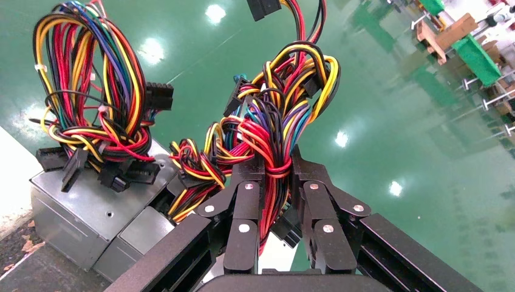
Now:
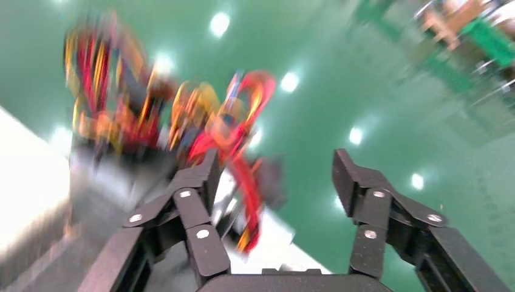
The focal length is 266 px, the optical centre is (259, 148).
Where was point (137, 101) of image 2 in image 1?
[123, 108]
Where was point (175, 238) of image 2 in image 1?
on the gripper
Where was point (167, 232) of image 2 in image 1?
on the gripper
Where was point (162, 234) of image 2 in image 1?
on the gripper
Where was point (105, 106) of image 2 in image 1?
[84, 110]
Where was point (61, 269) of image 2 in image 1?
out of view
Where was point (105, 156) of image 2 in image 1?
[80, 168]
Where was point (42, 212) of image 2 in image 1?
out of view
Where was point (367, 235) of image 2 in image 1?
on the gripper
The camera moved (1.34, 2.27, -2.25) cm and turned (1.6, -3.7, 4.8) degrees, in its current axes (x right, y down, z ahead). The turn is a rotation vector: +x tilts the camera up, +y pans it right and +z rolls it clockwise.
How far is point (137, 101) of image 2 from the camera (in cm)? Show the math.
In image 1: (123, 108)
Lens distortion: small
Corrected for the turn = (123, 108) rotated by (-1.6, 3.7, -4.8) degrees = (142, 127)
Parallax in y = 127 - 101 = 26 px
Pixels from centre = 127 - 148 = -21 px
Depth = (focal length * move down - pixels from centre * move ahead) / parallax = (266 * 2.27 - (-21) * (-2.25)) / 26 = (603.82 - 47.25) / 26 = 556.57 / 26 = 21.4 cm
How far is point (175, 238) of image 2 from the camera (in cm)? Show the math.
In image 1: it moves with the camera, so can't triangulate
Depth ~ 10.9 cm
